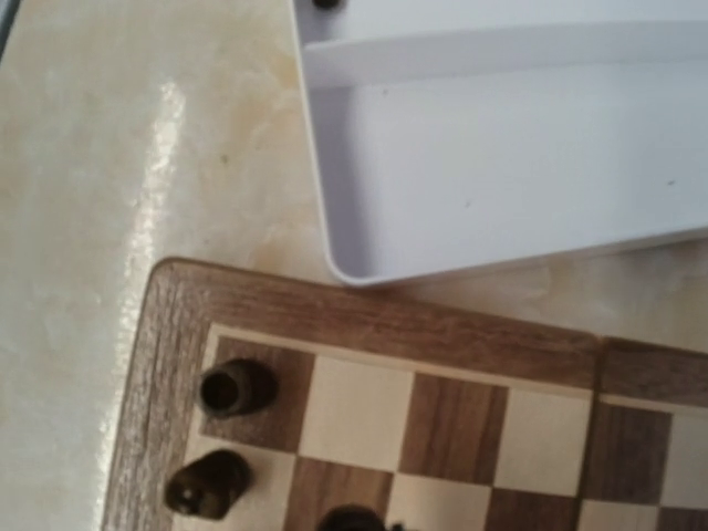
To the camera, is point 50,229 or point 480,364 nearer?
point 480,364

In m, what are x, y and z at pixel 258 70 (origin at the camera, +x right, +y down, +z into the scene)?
(-0.035, -0.076, 0.210)

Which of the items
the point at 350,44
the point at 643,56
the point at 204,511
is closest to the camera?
the point at 204,511

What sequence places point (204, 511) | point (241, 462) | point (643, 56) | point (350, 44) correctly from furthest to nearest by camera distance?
point (643, 56)
point (350, 44)
point (241, 462)
point (204, 511)

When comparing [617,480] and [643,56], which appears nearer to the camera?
[617,480]

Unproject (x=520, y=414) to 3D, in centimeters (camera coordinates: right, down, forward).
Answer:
(5.2, 4.5, 16.5)

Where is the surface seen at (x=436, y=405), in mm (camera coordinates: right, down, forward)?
(26, 42, 165)

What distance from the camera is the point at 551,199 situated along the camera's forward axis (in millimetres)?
203

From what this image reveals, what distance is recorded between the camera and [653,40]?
0.657 feet

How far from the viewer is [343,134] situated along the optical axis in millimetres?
205

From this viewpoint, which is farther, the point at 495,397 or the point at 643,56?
the point at 643,56

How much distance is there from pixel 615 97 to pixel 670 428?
130mm

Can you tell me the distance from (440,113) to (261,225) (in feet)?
0.259

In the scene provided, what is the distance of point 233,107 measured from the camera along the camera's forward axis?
0.207 meters

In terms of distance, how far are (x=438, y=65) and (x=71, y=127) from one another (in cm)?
14.4

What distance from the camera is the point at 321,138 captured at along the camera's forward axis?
0.672 ft

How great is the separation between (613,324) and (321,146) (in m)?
0.126

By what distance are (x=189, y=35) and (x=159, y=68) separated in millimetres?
18

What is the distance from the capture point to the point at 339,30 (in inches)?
8.37

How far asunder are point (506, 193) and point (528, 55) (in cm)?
5.6

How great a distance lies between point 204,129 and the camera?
0.205 m

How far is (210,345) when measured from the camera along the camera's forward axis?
0.549 feet

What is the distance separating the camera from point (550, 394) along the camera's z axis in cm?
16.6
